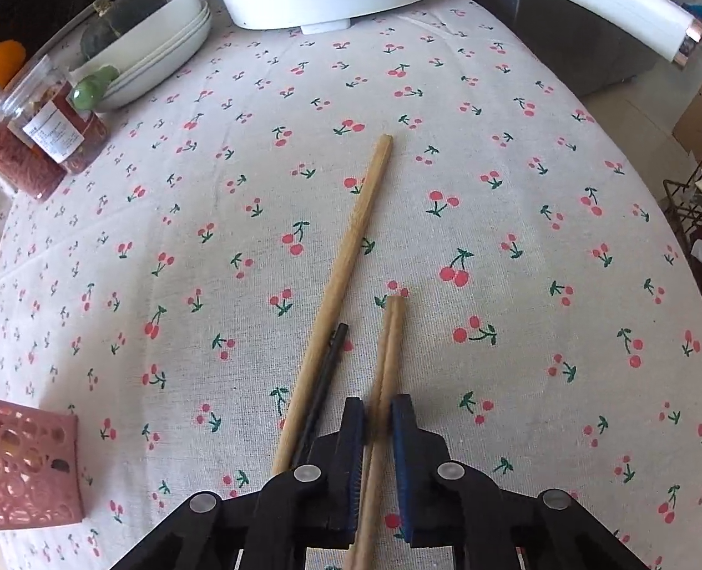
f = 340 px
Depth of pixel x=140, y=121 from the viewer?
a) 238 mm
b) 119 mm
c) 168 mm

a) 238 mm

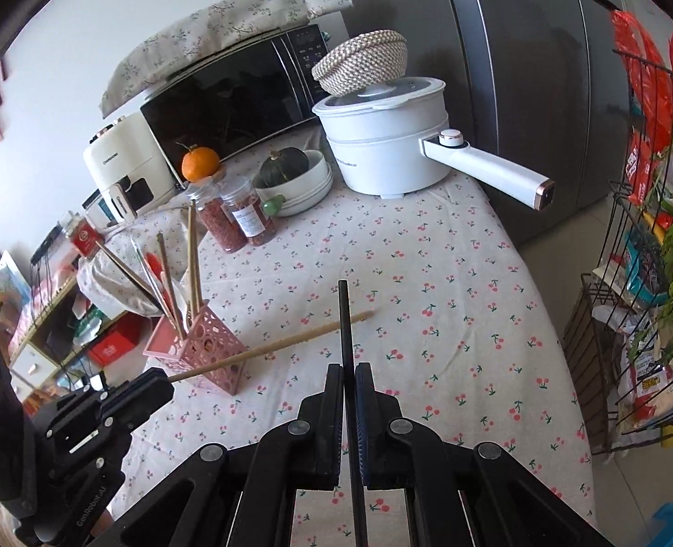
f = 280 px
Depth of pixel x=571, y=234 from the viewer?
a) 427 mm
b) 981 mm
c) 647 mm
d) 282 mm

c) 647 mm

